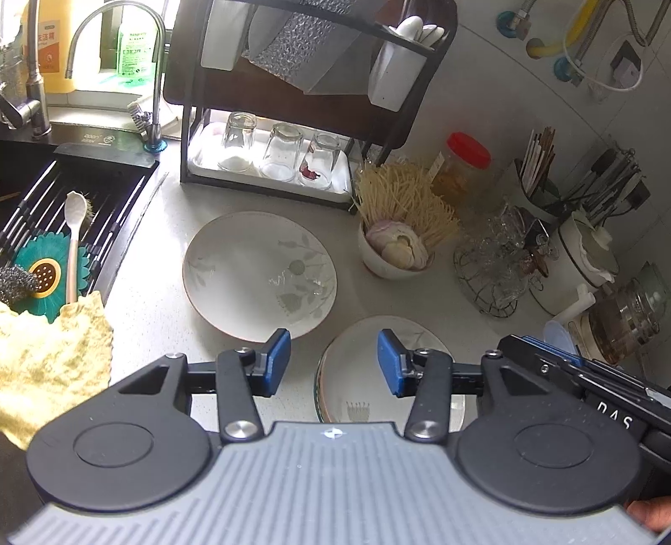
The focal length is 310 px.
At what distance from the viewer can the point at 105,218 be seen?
434mm

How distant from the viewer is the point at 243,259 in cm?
39.5

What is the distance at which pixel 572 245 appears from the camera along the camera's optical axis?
50.5 cm

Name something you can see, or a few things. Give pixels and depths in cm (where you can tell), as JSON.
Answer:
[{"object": "yellow cloth", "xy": [50, 356]}, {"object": "dish rack", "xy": [245, 185], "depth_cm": 46.6}, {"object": "white bowl", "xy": [381, 264], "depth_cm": 40.4}, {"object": "black sink", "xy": [84, 189], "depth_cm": 42.3}]

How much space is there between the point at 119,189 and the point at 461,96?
25.17 inches

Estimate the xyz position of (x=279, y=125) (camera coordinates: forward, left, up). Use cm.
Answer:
(46.4, 8.9, 22.1)

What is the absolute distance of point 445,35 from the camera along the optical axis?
0.295 metres

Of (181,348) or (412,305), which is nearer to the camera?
(181,348)

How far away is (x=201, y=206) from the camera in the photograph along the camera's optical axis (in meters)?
0.426

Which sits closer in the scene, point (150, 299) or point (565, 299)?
point (150, 299)

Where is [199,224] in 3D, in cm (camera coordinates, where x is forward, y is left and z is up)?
(40.8, 18.8, 5.5)

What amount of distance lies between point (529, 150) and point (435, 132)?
199 mm

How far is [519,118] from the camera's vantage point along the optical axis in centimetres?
51.6

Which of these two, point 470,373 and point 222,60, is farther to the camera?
point 222,60

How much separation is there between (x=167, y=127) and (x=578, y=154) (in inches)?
35.69

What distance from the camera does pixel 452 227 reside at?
1.465ft

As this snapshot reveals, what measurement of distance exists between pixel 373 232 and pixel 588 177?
62.6 centimetres

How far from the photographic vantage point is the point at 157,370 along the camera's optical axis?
0.081 m
